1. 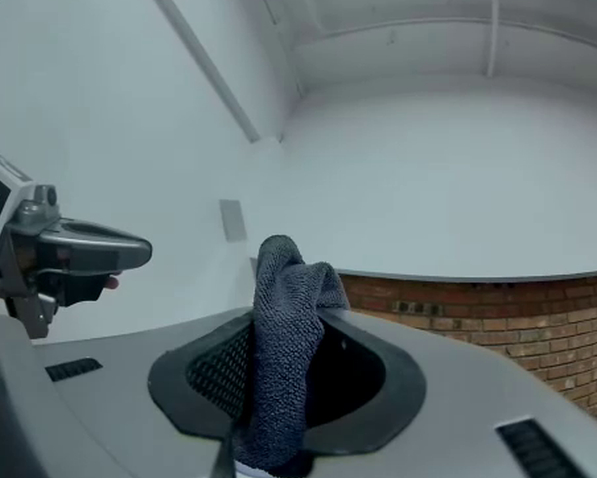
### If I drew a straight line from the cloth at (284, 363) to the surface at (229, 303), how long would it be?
102.7 centimeters

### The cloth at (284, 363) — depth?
8.6 centimeters

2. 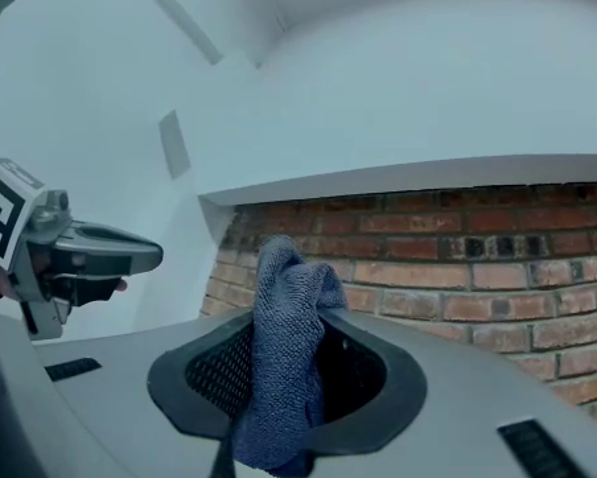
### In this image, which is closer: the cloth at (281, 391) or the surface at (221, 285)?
the cloth at (281, 391)

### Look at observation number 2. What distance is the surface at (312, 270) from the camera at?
10.3 centimeters

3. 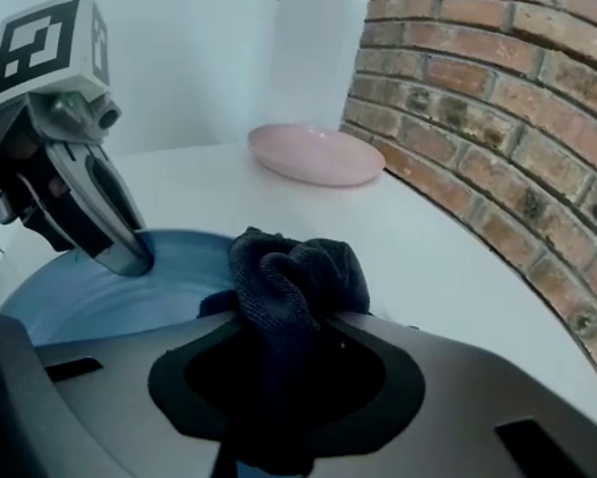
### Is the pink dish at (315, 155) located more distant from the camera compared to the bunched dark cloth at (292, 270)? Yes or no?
yes

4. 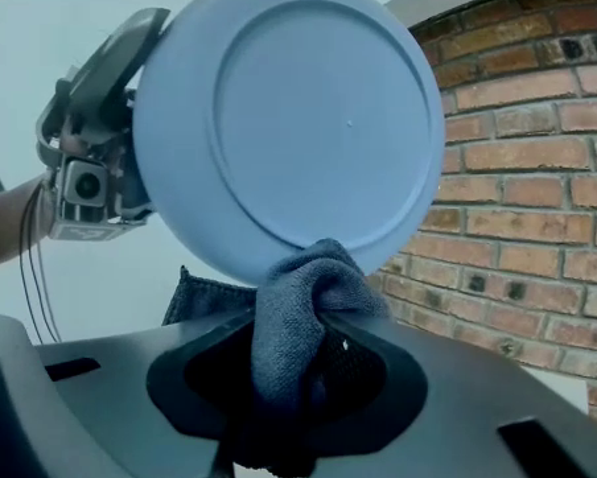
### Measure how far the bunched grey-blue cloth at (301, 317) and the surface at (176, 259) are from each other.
59.1 centimeters

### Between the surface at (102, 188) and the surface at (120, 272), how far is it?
55.8 centimeters

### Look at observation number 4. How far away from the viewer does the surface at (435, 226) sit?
38.4 centimeters

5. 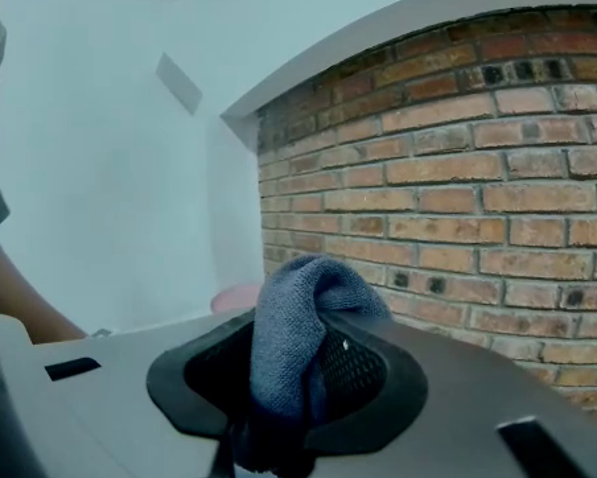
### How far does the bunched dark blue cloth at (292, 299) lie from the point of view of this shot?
8.8 centimeters

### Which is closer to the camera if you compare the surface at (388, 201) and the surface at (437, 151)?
the surface at (437, 151)

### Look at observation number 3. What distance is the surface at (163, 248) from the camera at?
12.9 centimeters

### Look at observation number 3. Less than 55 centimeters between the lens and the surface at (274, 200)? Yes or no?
yes

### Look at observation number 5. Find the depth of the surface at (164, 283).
57.7 centimeters

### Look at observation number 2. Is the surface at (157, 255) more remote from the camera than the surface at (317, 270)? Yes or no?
yes

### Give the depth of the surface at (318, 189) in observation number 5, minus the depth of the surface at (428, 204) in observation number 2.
13.6 centimeters

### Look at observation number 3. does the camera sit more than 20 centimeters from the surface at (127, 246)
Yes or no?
no

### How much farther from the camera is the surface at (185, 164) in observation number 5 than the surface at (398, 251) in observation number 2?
18.4 centimeters

